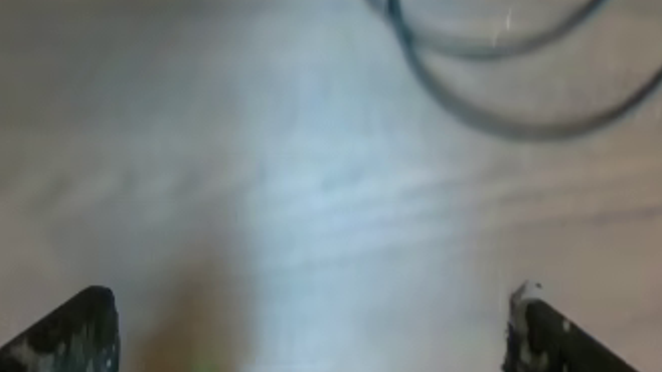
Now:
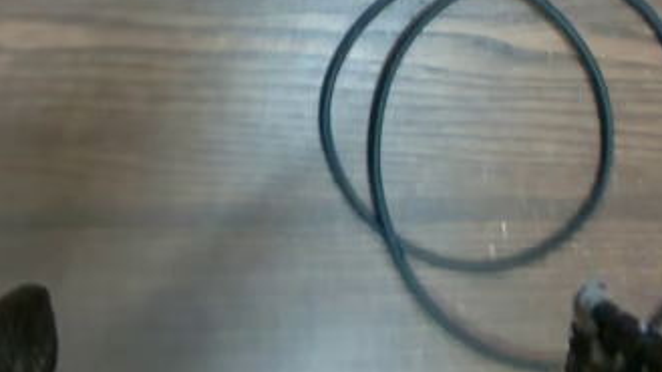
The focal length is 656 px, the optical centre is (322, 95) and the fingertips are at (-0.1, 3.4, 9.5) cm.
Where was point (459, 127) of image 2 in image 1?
out of view
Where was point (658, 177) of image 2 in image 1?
out of view
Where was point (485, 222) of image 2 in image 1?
[492, 14]
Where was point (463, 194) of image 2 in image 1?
out of view
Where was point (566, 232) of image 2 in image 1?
[567, 26]
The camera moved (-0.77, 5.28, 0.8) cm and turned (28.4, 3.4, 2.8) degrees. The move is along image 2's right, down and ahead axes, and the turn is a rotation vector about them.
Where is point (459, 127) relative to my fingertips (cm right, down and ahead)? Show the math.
Same point in image 1: out of view, so can't triangulate
Estimated depth ≈ 26.7 cm
Right of the camera = (x - centre x) · depth / focal length = (459 - 322) · 26.7 / 656 = 5.6 cm
Down from the camera = (y - centre y) · depth / focal length = (127 - 95) · 26.7 / 656 = 1.3 cm
From the fingertips = (right, down, depth) - fingertips = (5.6, 1.3, 26.7) - (-0.1, 3.4, 9.5) = (5.7, -2.1, 17.2) cm
Between the fingers? no
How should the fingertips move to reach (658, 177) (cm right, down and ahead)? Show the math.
Same point in image 1: out of view, so can't triangulate
Estimated depth ≈ 28.1 cm
Right of the camera ≈ 14.6 cm
Down from the camera ≈ 3.6 cm
From the fingertips = (right, down, depth) - fingertips = (14.6, 3.6, 28.1) - (-0.1, 3.4, 9.5) = (14.7, 0.2, 18.6) cm
Between the fingers? no
